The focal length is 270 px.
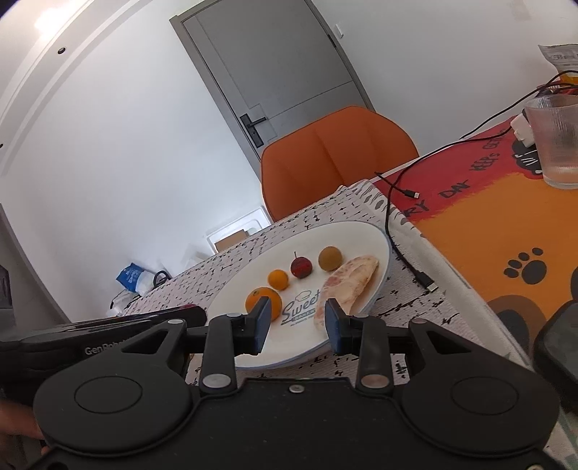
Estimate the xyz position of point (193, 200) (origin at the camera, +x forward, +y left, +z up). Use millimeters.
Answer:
(1757, 723, 270)

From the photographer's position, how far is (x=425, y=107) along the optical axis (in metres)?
0.969

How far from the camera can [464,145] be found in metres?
0.448

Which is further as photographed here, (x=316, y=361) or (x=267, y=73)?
(x=267, y=73)

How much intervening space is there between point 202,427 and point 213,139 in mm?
1792

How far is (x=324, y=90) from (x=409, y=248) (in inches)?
62.02

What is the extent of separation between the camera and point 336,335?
0.096 metres

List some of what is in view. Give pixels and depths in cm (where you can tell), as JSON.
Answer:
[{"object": "round white ceramic plate", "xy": [376, 239], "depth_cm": 24.8}, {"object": "peeled pale pink pomelo wedge", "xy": [349, 282], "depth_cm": 22.9}, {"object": "large orange", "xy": [274, 299]}, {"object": "brown-green round longan-like fruit", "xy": [330, 257], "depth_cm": 28.7}, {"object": "orange paw-print mat", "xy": [488, 253], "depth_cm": 20.1}, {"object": "small round orange kumquat", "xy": [278, 279], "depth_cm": 29.9}]

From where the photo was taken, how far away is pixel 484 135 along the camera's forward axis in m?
0.436

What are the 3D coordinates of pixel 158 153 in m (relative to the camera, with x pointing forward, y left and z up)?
(1.621, 0.962, 0.591)

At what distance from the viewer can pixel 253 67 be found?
143.3 centimetres

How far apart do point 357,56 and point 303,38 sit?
389mm

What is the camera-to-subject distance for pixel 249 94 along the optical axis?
4.928 ft

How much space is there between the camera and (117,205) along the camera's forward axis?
1.734m

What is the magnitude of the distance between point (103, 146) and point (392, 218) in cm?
211.3

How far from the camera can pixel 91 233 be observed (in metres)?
1.791

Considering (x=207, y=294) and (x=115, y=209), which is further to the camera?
(x=115, y=209)

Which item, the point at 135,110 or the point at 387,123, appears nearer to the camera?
the point at 387,123
